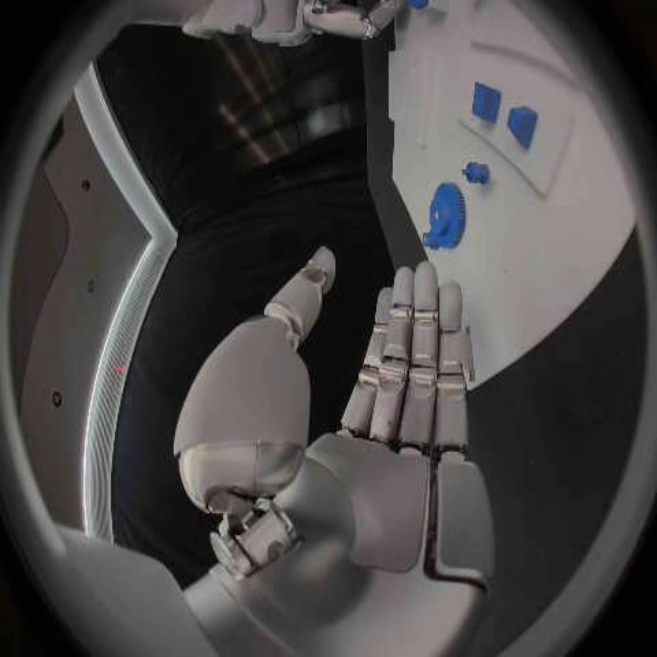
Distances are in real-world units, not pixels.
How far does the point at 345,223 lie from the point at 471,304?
0.867m

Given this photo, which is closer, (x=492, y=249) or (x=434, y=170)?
(x=492, y=249)

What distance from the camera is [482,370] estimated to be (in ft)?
0.478

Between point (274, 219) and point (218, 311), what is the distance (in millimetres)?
536

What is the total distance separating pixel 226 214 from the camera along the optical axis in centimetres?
117.2

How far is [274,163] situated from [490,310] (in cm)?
121.2

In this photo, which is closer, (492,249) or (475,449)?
(492,249)

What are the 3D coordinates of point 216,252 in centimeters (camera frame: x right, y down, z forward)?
(-72.3, -38.8, 102.4)

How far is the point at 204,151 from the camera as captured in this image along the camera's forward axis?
2.562 ft

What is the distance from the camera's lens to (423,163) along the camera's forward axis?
0.203m

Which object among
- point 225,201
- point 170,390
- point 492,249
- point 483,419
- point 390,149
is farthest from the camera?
point 225,201

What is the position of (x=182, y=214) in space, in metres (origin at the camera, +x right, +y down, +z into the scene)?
(-1.177, -0.729, 1.107)

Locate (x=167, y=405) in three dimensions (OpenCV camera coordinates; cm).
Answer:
(-81.8, 30.7, 69.8)

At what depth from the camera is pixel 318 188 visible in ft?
3.501

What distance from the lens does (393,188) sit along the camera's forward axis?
363 mm

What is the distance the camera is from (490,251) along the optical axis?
11.9 cm

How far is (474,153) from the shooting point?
0.108m

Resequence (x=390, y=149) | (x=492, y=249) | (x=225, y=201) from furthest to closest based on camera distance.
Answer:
1. (x=225, y=201)
2. (x=390, y=149)
3. (x=492, y=249)

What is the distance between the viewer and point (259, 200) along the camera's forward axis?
1.122 meters

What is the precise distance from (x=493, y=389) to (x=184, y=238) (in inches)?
72.73

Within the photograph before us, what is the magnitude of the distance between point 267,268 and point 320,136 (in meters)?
0.653

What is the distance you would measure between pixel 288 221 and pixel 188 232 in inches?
38.93

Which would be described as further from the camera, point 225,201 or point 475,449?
point 225,201
